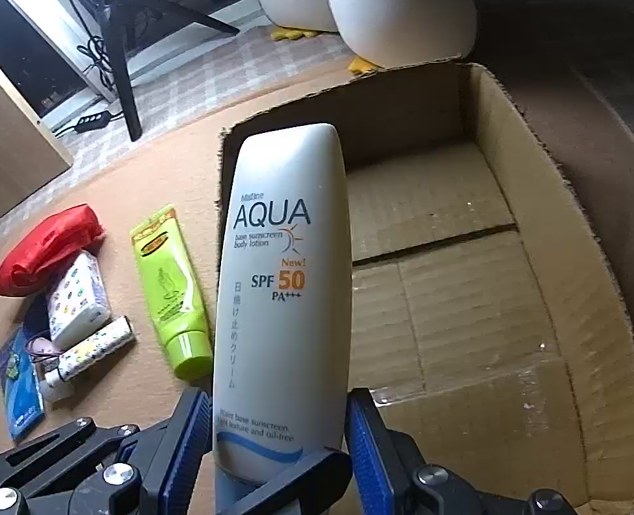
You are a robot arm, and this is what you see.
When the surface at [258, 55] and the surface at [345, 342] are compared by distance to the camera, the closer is the surface at [345, 342].
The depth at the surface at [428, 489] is 3 inches.
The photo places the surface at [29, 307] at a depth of 12 inches.
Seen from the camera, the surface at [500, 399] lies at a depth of 7 inches.
